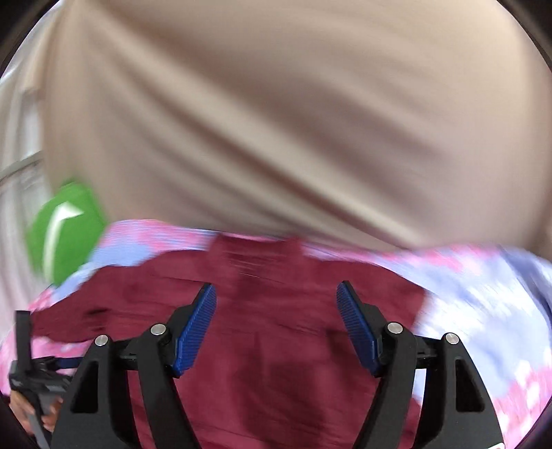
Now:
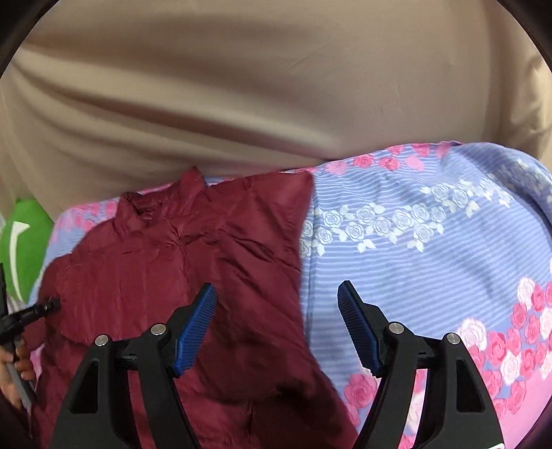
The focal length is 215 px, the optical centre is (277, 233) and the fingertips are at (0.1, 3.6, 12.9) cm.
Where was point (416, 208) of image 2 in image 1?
[463, 304]
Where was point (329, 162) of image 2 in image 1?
[406, 252]
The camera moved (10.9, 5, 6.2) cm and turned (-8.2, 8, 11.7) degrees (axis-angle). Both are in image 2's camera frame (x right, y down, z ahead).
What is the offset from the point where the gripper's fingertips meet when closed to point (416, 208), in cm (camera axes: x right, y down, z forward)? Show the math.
Match in image 1: (463, 304)
Lens distortion: too large to triangulate
Estimated depth ≈ 22.8 cm
Right of the camera ≈ 17.6 cm
Down from the camera ≈ -3.1 cm
From the fingertips = (right, down, depth) - fingertips = (17.6, -3.1, 22.8) - (0.1, 3.6, 12.9) = (17.5, -6.7, 9.9) cm
Between the fingers? no
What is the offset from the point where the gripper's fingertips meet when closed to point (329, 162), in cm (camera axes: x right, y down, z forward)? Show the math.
Match in image 1: (406, 252)
Lens distortion: too large to triangulate
Estimated depth ≈ 31.8 cm
Right of the camera ≈ 8.2 cm
Down from the camera ≈ -11.1 cm
From the fingertips = (right, down, depth) - fingertips = (8.2, -11.1, 31.8) - (0.1, 3.6, 12.9) = (8.1, -14.7, 18.9) cm
Between the fingers? no
